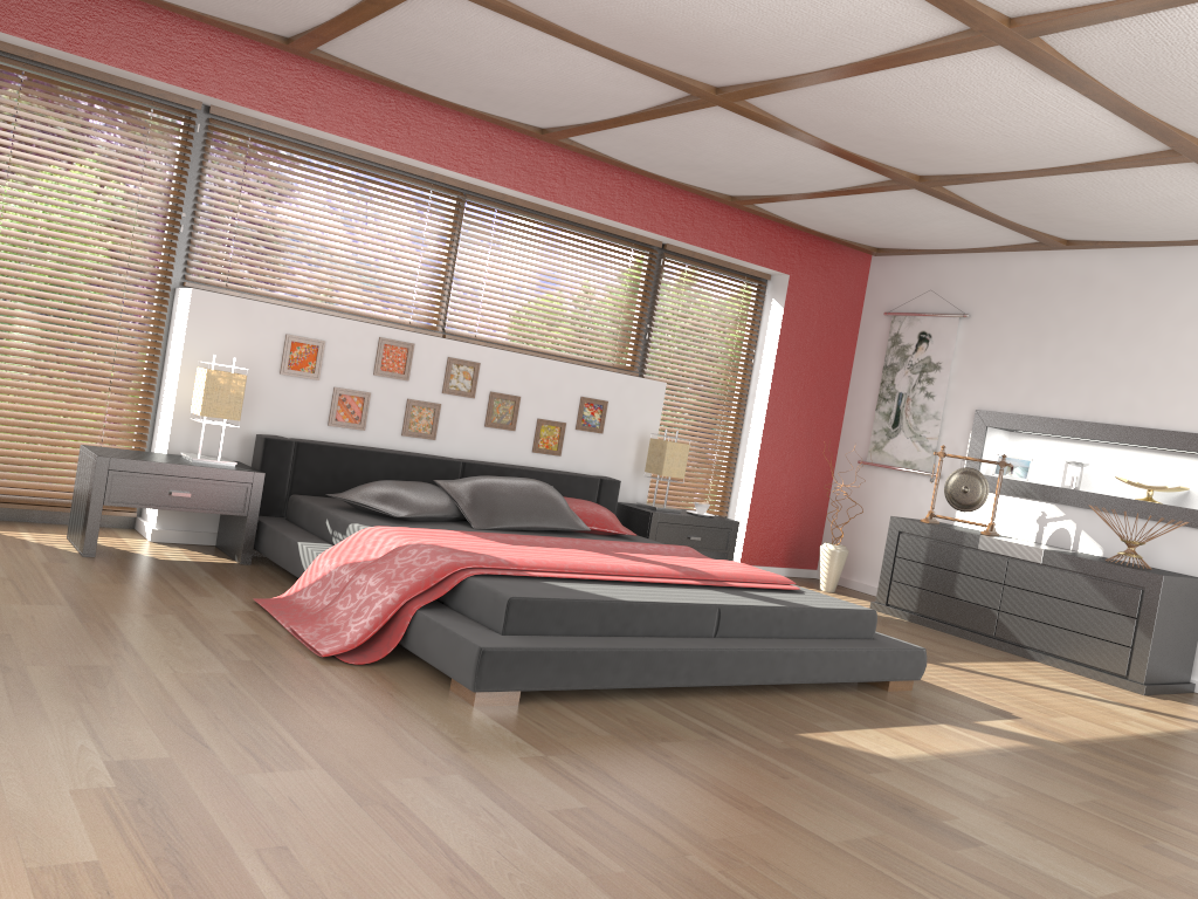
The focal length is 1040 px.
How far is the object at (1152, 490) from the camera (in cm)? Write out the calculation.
Edges: (1115, 479), (1189, 490)
Real size ≈ 42.6 cm
Size in pixels = √((1189 - 1115)² + (490 - 479)²) = 75 px
Depth = focal length × real size / size in pixels = 1040 × 42.6 / 75 = 590.7 cm
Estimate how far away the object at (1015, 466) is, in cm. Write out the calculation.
Edges: (1005, 458), (1031, 462)
Real size ≈ 16.4 cm
Size in pixels = √((1031 - 1005)² + (462 - 458)²) = 26 px
Depth = focal length × real size / size in pixels = 1040 × 16.4 / 26 = 656.0 cm
